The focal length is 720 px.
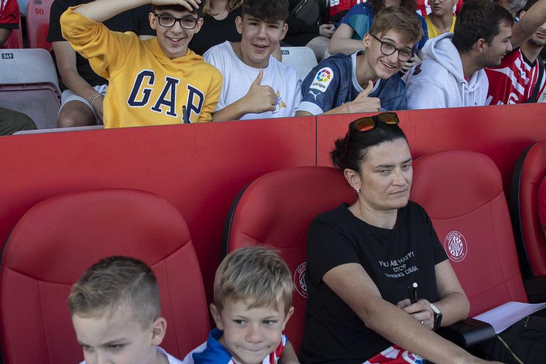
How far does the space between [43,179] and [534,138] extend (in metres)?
2.15

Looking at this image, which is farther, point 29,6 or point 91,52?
point 29,6

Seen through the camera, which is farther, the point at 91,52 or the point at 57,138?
the point at 91,52

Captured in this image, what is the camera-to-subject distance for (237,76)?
295 centimetres

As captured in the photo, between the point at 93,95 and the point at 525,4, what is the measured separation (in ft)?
12.0

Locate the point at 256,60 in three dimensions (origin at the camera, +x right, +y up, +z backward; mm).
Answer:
(-71, 501, -2954)

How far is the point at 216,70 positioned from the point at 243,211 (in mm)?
868

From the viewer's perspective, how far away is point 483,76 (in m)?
3.50

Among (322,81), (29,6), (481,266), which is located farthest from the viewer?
(29,6)

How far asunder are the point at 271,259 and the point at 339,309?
367 millimetres

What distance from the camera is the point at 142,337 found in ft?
4.55

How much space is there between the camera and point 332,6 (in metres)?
5.12

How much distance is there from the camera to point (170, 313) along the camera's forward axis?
6.11 feet

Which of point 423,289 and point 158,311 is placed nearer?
point 158,311

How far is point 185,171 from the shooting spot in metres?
2.15

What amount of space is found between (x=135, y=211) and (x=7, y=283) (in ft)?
1.21

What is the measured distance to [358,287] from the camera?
6.22ft

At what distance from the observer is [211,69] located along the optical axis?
2.71 metres

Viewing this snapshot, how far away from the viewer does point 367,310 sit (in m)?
1.87

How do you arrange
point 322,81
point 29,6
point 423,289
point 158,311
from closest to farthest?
point 158,311 → point 423,289 → point 322,81 → point 29,6

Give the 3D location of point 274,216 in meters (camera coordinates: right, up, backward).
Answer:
(0.00, -0.10, -2.10)

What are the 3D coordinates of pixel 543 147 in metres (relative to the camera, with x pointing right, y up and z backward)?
(1.05, 0.13, -2.85)

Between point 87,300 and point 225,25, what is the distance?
2496 mm
